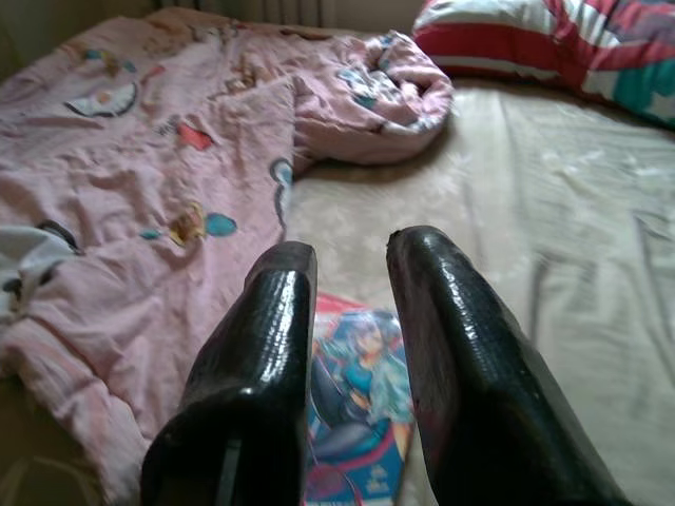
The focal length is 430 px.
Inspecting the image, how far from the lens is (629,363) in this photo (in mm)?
402

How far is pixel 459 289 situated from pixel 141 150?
25.01 inches

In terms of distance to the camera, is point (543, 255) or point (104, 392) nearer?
point (104, 392)

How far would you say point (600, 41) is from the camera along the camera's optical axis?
0.838 m

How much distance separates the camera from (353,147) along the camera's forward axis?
26.22 inches

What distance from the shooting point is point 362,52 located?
3.410 ft

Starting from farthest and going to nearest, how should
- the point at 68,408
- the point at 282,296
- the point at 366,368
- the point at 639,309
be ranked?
1. the point at 639,309
2. the point at 366,368
3. the point at 68,408
4. the point at 282,296

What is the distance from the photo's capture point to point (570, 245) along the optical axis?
545mm

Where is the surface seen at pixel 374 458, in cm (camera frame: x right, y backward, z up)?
(2.9, -31.5, -15.7)

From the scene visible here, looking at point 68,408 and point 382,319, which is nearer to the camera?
point 68,408

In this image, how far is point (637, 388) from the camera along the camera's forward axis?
0.381 metres

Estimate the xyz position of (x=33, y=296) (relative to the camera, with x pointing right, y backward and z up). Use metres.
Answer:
(-0.268, -0.371, -0.042)

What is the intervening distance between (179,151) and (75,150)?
0.154 metres

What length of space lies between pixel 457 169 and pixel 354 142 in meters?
0.176

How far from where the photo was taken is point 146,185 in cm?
54.9

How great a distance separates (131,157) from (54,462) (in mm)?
403

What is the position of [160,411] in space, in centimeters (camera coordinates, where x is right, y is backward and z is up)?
(-13.7, -33.0, -12.8)

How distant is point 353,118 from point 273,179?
0.194 metres

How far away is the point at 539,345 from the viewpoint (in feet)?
1.358

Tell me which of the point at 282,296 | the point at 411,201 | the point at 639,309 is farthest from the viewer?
the point at 411,201

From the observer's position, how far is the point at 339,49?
43.24 inches

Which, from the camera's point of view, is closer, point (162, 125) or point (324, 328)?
point (324, 328)

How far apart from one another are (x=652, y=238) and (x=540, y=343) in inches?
11.04
